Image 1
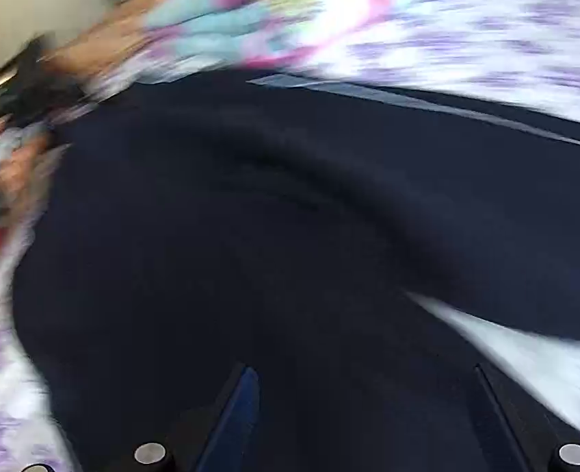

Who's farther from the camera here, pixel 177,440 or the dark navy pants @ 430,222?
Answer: My answer is the dark navy pants @ 430,222.
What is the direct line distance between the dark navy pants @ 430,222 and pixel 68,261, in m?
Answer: Roughly 0.291 metres.
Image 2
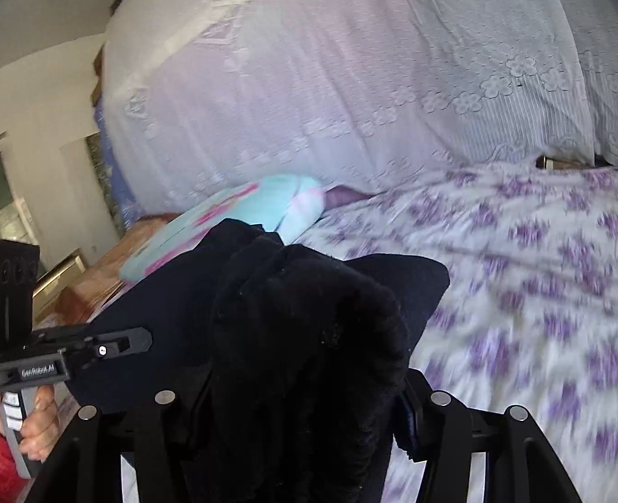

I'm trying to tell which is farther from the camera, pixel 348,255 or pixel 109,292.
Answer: The more distant is pixel 109,292.
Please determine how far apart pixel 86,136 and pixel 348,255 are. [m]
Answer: Around 1.855 metres, point to point.
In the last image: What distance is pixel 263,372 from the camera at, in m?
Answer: About 0.075 metres from the camera.
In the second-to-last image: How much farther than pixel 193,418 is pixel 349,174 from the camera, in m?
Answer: 0.174 metres.
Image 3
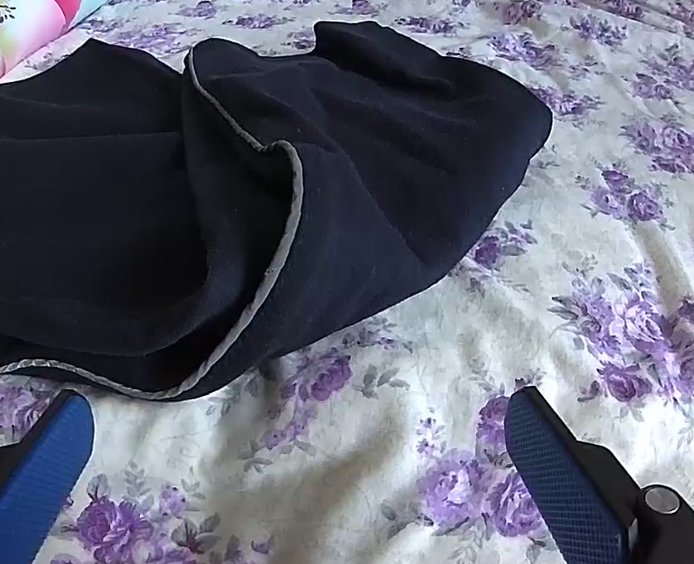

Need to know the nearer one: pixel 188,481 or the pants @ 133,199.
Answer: Going with pixel 188,481.
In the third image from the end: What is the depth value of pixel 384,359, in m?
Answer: It's roughly 0.189 metres from the lens.
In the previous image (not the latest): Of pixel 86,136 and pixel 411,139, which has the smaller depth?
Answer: Pixel 411,139 is in front.
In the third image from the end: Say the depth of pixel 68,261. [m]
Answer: It's 0.329 metres away.
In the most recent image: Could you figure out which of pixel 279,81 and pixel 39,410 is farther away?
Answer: Pixel 279,81 is the more distant one.
